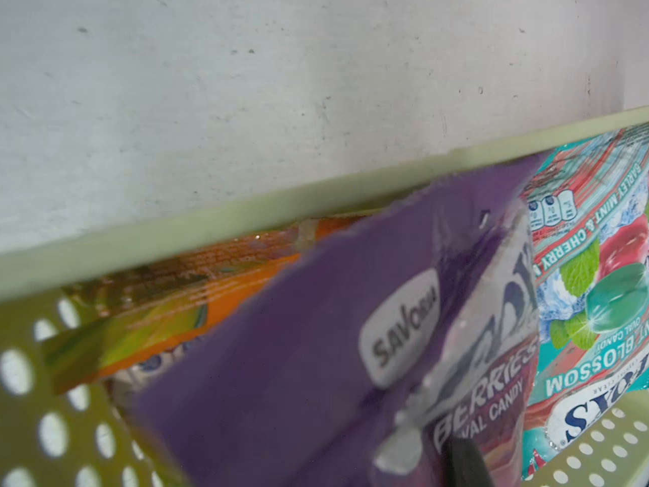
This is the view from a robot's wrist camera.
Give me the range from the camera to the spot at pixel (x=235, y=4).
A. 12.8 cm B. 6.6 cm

A. 12.8 cm

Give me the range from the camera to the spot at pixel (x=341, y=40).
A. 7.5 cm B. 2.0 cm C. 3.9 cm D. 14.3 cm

D. 14.3 cm

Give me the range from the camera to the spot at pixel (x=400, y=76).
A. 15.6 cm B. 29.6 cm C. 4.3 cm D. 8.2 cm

A. 15.6 cm

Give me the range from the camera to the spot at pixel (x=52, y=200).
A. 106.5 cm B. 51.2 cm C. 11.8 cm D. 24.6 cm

C. 11.8 cm

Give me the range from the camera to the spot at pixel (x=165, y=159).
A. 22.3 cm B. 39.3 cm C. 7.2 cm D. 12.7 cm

D. 12.7 cm

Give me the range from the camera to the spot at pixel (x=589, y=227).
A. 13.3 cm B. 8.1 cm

A. 13.3 cm

